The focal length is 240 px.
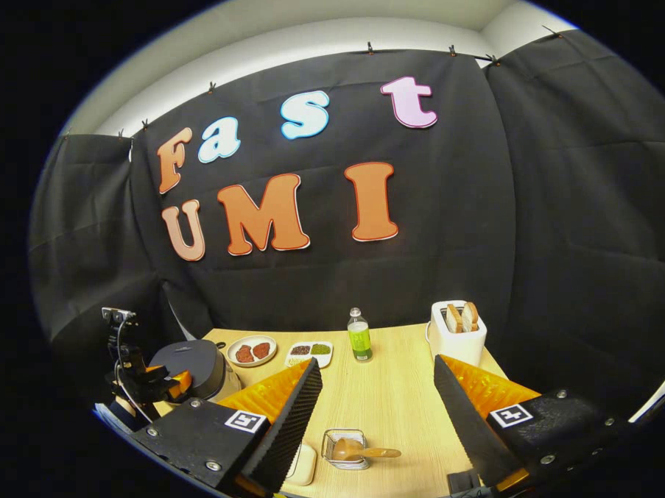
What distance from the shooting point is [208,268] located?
102.3cm

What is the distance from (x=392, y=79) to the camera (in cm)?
69.1

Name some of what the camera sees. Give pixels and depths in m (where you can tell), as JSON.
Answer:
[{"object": "chopstick holder", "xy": [346, 451]}, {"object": "cooker", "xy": [197, 365], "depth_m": 0.455}, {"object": "table", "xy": [385, 398], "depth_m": 0.478}]

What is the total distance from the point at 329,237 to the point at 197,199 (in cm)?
66.2

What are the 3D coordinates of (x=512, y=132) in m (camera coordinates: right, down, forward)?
(0.701, -0.568, 0.639)

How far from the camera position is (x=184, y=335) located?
3.895ft

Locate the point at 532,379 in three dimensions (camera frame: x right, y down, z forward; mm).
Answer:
(808, 639, 568)

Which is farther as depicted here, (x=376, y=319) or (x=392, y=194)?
(x=376, y=319)

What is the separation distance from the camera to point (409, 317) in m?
0.888

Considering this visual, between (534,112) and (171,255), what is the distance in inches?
71.90

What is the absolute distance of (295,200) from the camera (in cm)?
86.2

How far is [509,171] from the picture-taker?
0.686 meters

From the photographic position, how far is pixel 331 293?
924 millimetres

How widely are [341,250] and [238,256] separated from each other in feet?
1.495

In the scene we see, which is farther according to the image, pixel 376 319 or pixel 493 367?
pixel 376 319

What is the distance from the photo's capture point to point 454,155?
72.2 cm

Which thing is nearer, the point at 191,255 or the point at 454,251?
the point at 454,251

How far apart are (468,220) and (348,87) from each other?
2.523 feet
